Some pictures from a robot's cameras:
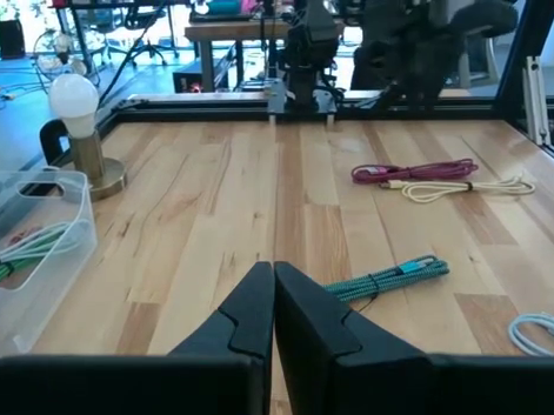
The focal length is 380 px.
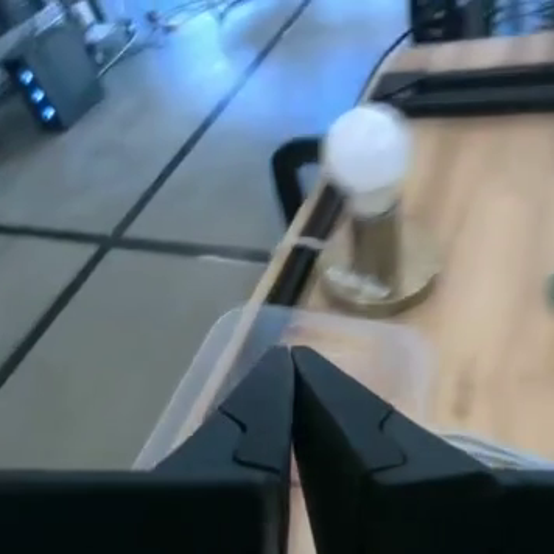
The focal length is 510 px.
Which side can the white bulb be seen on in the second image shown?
right

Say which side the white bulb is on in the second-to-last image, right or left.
left

